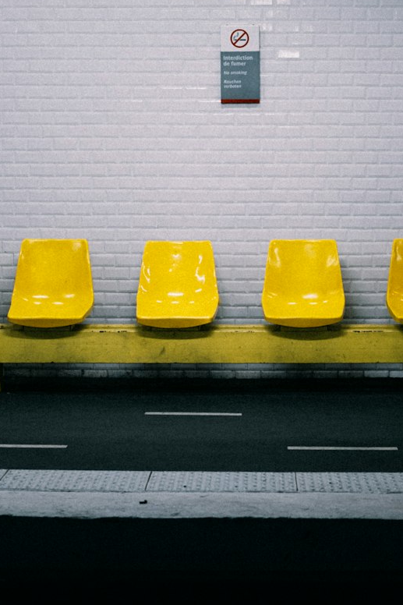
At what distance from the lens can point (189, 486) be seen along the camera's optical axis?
2945 mm

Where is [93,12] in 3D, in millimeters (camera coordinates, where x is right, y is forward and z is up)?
(-777, 6702, 2073)

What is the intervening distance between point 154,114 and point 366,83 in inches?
60.7

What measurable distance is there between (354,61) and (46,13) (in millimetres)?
2231

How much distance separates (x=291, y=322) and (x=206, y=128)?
1.53 meters

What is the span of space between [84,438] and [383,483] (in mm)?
2951

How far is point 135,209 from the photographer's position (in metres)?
6.93

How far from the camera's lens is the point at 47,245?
6.93m

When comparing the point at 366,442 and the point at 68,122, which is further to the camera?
the point at 68,122

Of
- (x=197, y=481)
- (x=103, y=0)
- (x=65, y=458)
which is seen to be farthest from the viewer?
(x=103, y=0)

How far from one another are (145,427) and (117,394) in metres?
0.96

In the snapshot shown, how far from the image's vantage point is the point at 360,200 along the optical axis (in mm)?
6818

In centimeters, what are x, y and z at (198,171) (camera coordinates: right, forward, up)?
(-2, 683, 94)

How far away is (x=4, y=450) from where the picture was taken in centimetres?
542

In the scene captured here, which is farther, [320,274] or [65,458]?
[320,274]

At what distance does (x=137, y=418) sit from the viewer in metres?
6.13

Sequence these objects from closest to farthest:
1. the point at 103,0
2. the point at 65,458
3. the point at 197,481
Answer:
the point at 197,481 < the point at 65,458 < the point at 103,0

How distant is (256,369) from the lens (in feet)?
22.9

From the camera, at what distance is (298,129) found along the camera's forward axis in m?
6.75

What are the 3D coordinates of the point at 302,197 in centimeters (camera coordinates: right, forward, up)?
(73, 683, 76)

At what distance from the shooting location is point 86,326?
22.6 feet

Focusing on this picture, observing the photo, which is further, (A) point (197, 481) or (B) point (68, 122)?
(B) point (68, 122)

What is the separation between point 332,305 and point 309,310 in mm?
178
